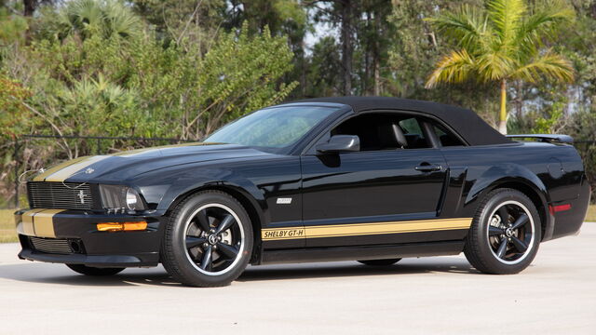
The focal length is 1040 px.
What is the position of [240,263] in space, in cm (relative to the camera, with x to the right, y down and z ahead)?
(-45, 76, 824)

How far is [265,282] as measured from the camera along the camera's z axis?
344 inches

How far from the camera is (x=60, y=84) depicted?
2655 centimetres

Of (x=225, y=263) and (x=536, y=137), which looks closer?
(x=225, y=263)

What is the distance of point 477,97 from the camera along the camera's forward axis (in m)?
37.2

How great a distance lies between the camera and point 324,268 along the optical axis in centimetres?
1027

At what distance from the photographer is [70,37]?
30391mm

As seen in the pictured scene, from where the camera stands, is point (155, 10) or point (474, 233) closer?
point (474, 233)

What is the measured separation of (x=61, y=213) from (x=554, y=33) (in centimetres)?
2145

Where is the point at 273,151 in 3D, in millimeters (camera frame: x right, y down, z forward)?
(-205, -135, 8625)

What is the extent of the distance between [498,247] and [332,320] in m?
3.46

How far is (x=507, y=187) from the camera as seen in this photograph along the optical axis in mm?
9594

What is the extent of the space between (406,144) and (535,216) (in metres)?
1.39

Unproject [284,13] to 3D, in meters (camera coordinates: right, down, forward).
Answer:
(-0.55, -6.27, 42.28)

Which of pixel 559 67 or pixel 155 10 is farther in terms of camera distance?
pixel 155 10

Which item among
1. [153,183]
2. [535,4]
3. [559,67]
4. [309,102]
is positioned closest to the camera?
[153,183]

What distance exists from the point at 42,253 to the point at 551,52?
1238 inches

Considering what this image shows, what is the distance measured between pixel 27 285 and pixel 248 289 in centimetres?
187

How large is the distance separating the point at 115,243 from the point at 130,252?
0.14 metres

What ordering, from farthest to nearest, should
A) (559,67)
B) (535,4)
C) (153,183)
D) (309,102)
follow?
(535,4), (559,67), (309,102), (153,183)

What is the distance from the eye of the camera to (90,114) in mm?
24641

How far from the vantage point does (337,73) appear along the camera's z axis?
4928cm

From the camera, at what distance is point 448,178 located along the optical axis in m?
9.16
